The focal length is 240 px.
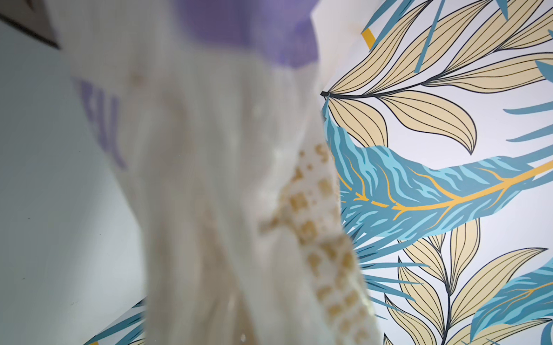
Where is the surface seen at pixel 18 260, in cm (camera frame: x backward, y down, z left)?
(-17.5, 6.5, 20.5)

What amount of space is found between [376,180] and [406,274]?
25.5 cm

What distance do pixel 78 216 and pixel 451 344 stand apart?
86.9 cm

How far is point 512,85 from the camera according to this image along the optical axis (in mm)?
488

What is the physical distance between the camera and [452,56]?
1.681 feet

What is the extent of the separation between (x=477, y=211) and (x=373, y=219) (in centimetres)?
21.8

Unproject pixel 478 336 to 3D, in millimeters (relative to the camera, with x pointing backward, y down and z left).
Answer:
(-608, 389, -512)

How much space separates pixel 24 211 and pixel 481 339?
2.970 feet

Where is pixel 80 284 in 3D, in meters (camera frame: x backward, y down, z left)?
(-0.267, 0.125, 0.234)

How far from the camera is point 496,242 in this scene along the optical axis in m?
0.554

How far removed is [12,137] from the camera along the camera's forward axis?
124 mm

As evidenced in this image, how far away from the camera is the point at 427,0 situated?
50.7cm

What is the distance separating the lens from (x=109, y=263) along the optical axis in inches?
11.43

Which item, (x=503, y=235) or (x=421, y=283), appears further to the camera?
(x=421, y=283)

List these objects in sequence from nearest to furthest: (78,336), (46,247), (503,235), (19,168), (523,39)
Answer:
(19,168)
(46,247)
(78,336)
(523,39)
(503,235)

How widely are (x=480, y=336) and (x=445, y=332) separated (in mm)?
74

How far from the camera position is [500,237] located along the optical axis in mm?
550

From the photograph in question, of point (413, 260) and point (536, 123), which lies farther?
point (413, 260)

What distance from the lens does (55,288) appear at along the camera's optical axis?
233 mm

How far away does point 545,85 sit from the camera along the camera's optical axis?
1.548ft

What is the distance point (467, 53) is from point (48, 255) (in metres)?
0.722

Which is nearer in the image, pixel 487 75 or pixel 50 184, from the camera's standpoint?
pixel 50 184

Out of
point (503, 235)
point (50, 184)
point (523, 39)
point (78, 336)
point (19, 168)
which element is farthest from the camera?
point (503, 235)
